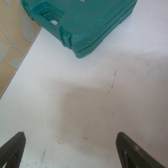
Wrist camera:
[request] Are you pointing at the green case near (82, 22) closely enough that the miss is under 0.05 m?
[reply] Nope
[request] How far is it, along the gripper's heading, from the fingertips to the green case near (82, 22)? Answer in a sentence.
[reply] In the gripper's forward direction, the gap from the tips to the green case near (82, 22) measures 13.7 cm.
